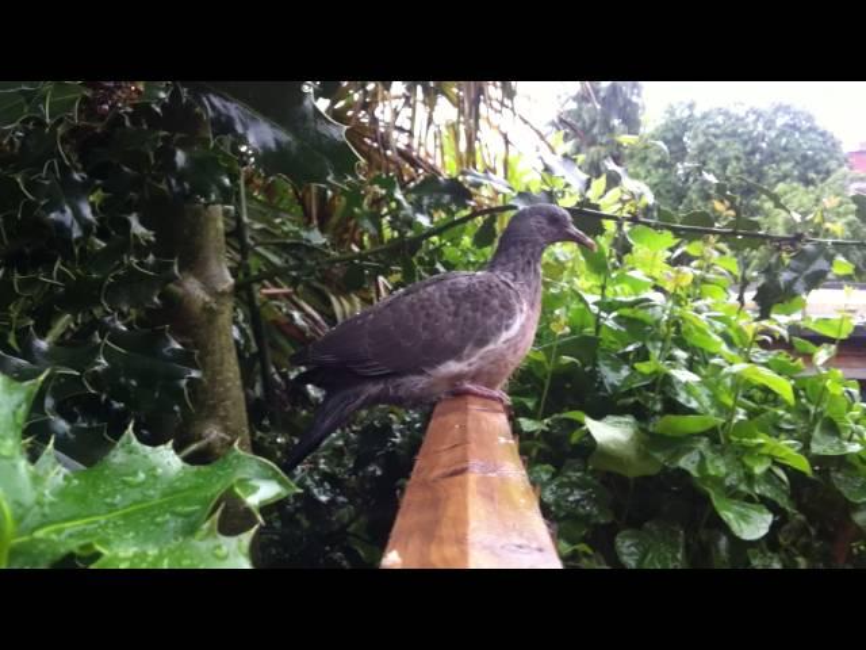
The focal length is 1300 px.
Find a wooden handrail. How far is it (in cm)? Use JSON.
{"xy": [470, 497], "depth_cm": 84.0}
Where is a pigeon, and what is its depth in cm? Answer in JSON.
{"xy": [436, 335], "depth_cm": 133.1}
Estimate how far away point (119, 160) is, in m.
1.12
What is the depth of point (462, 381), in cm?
132.5
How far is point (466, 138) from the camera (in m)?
1.56
